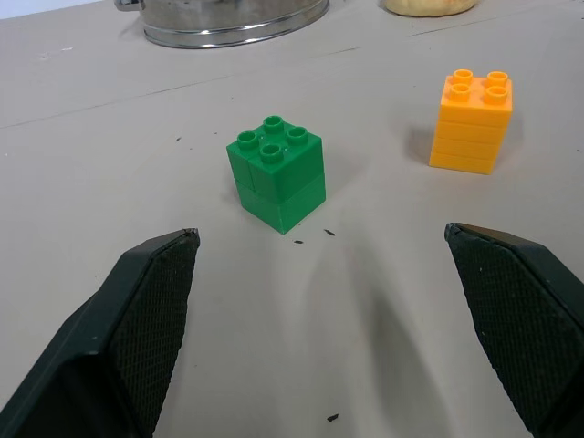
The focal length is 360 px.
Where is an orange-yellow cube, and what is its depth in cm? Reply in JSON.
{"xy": [472, 120], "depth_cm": 16.1}
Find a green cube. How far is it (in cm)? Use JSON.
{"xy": [274, 172], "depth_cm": 13.8}
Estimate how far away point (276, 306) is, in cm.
13.5
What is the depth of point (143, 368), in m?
0.07
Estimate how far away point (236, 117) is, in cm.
23.7
